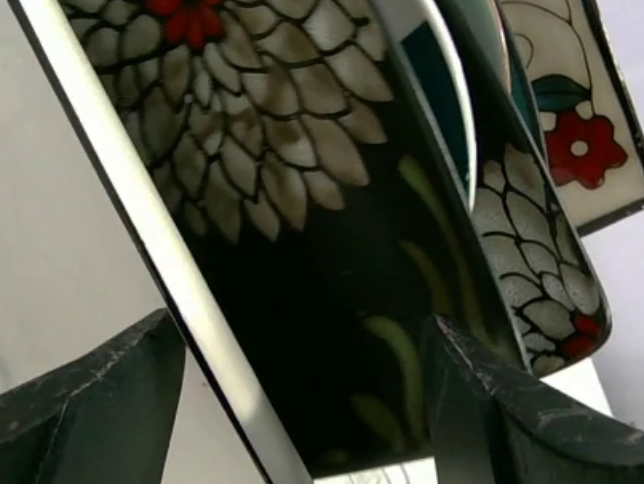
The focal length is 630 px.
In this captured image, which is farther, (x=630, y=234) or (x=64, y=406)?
(x=630, y=234)

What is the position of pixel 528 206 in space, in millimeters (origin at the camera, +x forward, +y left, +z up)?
(204, -67, 11)

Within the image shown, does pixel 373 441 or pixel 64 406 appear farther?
pixel 373 441

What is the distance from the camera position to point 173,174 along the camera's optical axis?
20.0 centimetres

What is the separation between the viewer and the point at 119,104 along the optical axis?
0.655ft

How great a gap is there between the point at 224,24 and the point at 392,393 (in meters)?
0.11

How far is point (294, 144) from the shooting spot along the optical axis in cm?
17.5

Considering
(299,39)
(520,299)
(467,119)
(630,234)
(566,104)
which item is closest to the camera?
(299,39)

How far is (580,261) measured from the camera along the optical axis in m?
0.19

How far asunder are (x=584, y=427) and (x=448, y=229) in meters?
0.08

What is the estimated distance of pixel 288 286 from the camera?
191 mm

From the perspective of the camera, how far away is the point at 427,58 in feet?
0.61

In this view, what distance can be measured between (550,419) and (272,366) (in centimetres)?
12.7

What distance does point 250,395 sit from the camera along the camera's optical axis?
139 millimetres

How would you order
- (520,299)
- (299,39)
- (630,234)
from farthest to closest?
(630,234), (520,299), (299,39)

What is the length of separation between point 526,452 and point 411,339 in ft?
0.34

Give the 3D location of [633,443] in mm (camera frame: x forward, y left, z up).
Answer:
(70, -35, -23)

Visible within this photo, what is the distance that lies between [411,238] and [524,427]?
0.09 metres

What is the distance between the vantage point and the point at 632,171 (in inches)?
11.94

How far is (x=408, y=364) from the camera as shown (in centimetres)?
17.5

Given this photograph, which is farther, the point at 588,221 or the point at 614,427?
the point at 588,221

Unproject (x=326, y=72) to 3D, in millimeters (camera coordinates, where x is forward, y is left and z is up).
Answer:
(160, -1, 43)
